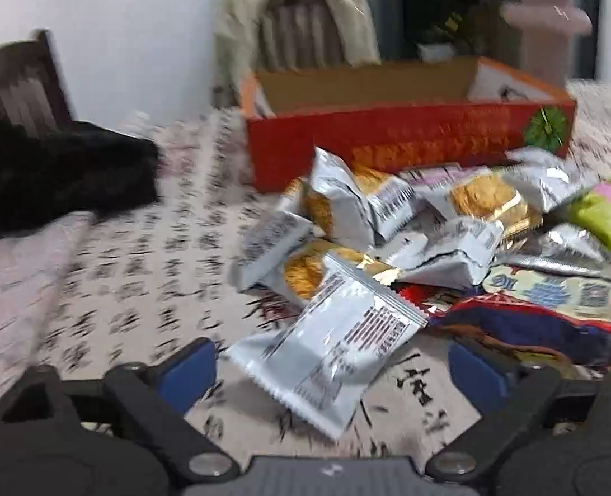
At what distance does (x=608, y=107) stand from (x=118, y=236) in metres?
0.75

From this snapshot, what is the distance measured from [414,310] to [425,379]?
0.04m

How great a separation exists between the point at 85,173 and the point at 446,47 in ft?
12.54

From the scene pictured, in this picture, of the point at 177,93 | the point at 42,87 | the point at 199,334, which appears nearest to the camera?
the point at 199,334

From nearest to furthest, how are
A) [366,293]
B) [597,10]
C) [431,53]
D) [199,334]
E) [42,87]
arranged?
[366,293] → [199,334] → [42,87] → [597,10] → [431,53]

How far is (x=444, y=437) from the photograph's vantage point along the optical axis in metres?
0.16

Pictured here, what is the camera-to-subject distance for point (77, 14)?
1320 mm

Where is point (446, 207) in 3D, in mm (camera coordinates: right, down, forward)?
(96, -28, 275)

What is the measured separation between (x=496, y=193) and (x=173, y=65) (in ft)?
5.65

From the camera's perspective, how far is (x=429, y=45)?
133.45 inches

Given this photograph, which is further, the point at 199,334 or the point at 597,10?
the point at 597,10

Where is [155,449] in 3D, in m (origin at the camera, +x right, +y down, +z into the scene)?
(-0.027, 0.036, 0.066)

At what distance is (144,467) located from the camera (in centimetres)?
5.7

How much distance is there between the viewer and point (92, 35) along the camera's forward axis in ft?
4.62

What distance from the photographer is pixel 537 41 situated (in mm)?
516

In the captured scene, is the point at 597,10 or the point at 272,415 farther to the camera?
the point at 597,10

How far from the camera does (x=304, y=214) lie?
0.25 meters

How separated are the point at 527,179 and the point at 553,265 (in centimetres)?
10.3

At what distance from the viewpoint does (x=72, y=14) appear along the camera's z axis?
1.31 m

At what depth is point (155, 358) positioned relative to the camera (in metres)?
0.22

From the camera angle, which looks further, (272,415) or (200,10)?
(200,10)

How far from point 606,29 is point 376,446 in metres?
3.03

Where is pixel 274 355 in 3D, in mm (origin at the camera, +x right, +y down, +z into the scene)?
(-14, 47, 181)
